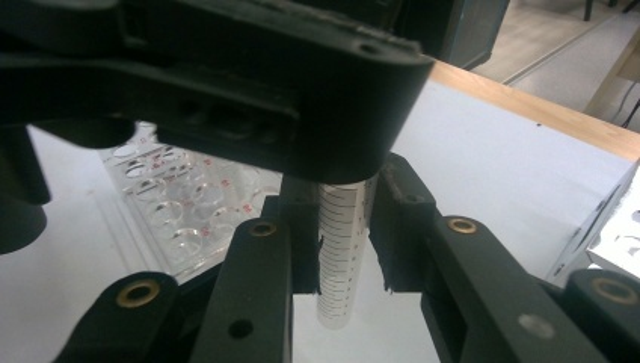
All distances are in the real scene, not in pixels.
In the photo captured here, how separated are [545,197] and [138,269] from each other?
0.324 m

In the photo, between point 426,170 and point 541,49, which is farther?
point 541,49

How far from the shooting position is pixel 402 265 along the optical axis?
9.3 centimetres

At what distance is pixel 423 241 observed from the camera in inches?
3.57

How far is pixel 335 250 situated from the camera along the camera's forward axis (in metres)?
0.111

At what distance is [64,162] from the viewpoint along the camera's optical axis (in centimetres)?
30.7

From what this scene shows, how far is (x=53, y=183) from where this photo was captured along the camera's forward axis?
0.286m

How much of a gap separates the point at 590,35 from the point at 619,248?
3.078 metres

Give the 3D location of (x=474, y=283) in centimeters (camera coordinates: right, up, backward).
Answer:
(3.0, -2.0, -6.4)

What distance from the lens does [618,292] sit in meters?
0.065

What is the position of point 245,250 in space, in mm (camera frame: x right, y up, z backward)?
(-17, -16, -75)

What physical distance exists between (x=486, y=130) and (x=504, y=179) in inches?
2.95

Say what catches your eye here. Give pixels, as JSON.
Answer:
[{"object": "clear graduated tube", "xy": [341, 256]}]

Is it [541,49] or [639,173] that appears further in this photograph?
[541,49]

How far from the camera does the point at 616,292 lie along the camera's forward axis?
0.214ft

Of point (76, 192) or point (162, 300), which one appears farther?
point (76, 192)

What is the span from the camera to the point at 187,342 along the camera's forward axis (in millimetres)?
67

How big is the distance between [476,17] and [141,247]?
1737 millimetres
